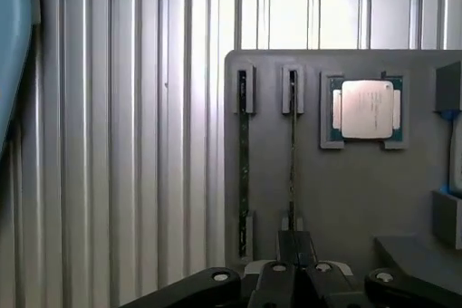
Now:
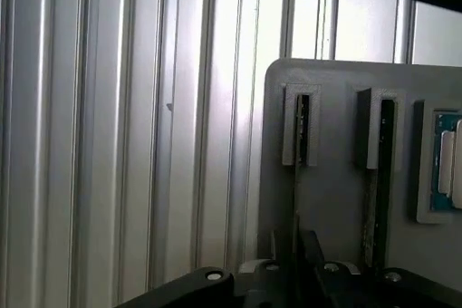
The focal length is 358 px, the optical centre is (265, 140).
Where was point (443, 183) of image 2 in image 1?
[336, 122]
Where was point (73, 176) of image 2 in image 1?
[107, 133]
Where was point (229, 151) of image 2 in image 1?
[205, 112]
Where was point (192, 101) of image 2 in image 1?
[180, 81]
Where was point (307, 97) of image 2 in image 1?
[244, 72]
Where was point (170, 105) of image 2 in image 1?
[166, 85]
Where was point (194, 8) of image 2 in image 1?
[178, 23]
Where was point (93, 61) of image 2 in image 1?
[117, 59]
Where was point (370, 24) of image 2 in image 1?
[290, 26]
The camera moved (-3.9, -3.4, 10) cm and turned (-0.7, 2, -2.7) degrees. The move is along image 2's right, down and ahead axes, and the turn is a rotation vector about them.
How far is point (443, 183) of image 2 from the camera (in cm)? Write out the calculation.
Match in image 1: (336, 122)
Lens distortion: small
With the camera's turn undone = (336, 122) rotated by (0.7, -2, 2.7) degrees = (324, 121)
Disparity in x = 324 - 443 = -119 px
Pixels from centre = 324 - 265 = 59 px
Depth = (focal length * move right - pixels from centre * move ahead) / disparity = (358 * (-3.9) - 59 * 10) / (-119) = (-1396.2 - 590) / (-119) = -1986.2 / (-119) = 16.7 cm
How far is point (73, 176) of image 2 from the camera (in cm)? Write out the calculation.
Match in image 1: (107, 133)
Lens distortion: small
With the camera's turn undone = (107, 133) rotated by (0.7, -2, 2.7) degrees = (92, 121)
Disparity in y = 121 - 176 = -55 px
Pixels from centre = 121 - 140 = -19 px
Depth = (focal length * move down - pixels from centre * move ahead) / disparity = (358 * (-3.4) - (-19) * 10) / (-55) = (-1217.2 - (-190)) / (-55) = -1027.2 / (-55) = 18.7 cm
